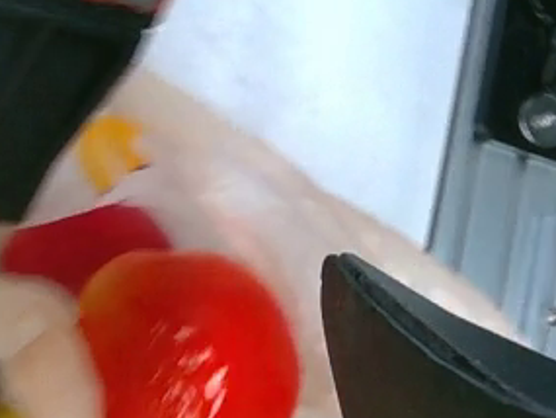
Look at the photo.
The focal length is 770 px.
camera to the glossy round red fruit seen at (192, 368) distance pls -> Roughly 21.9 cm.
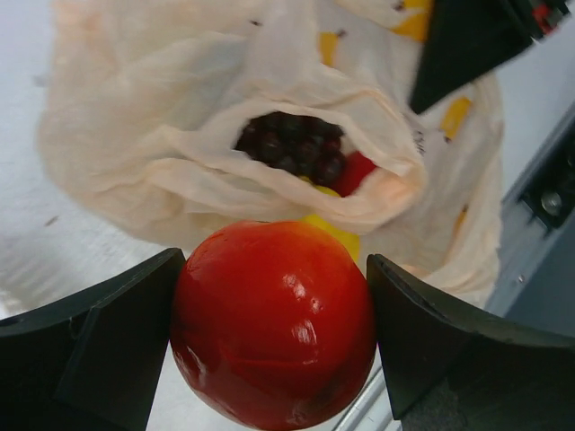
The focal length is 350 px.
camera to the glossy red round fruit seen at (274, 324) distance pls -> Roughly 11.0 cm.
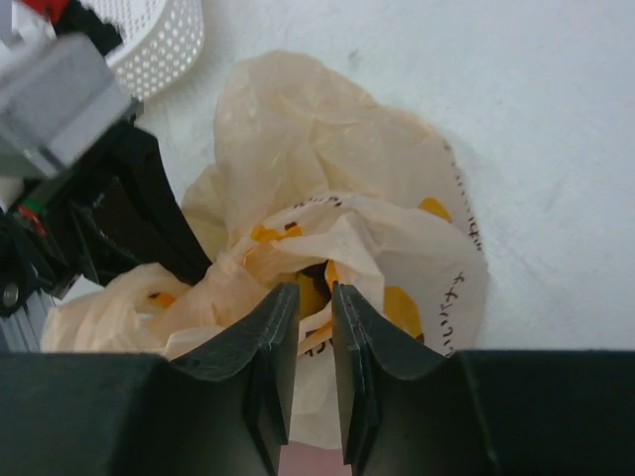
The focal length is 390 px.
camera to the surface at (570, 67) distance pls -> Roughly 29.6 cm.
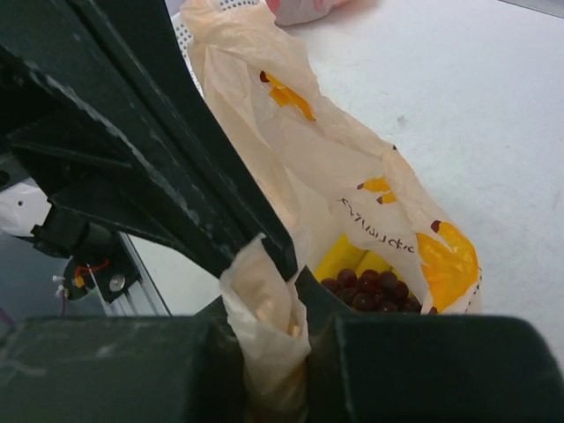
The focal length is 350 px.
camera to the surface at (287, 21) distance pls -> Roughly 67.3 cm.
